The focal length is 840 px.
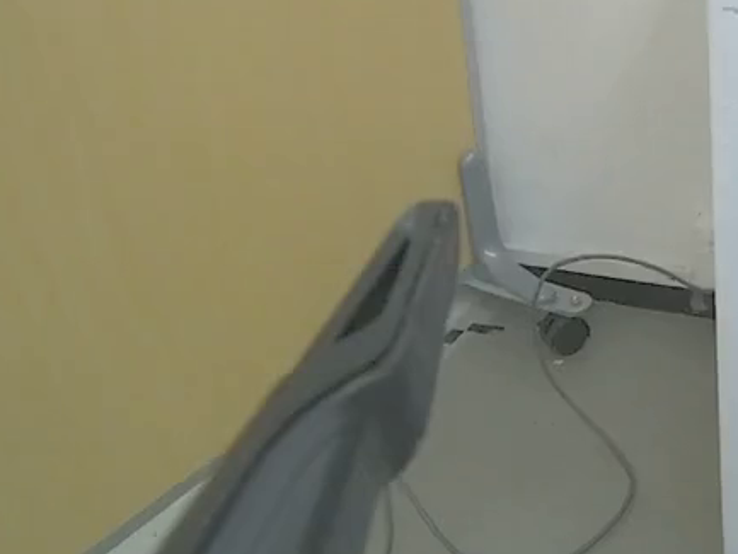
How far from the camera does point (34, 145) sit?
30.16 inches

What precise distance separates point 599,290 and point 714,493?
43.2cm

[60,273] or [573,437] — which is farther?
[573,437]

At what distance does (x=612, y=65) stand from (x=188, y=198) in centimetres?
52.8

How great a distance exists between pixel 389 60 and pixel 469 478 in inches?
19.65

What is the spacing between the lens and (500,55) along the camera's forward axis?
113.0cm

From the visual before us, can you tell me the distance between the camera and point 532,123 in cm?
114.8

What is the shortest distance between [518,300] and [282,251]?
397mm

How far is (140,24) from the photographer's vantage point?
2.627ft

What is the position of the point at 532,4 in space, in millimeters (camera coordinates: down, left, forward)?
(-357, -202, 1062)

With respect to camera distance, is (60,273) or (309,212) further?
(309,212)

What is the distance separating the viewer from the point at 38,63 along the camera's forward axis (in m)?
0.750

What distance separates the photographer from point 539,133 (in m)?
1.151

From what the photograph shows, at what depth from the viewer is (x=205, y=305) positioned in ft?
3.041

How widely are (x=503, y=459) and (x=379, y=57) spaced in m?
0.494

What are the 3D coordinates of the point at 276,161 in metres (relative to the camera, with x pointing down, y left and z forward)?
(-0.124, 0.094, 0.948)

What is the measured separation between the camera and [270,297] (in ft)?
3.235

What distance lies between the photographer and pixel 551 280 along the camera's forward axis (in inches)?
49.48

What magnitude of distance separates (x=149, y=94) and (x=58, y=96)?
0.080 metres

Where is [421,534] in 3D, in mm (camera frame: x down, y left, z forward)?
(266, -58, 923)
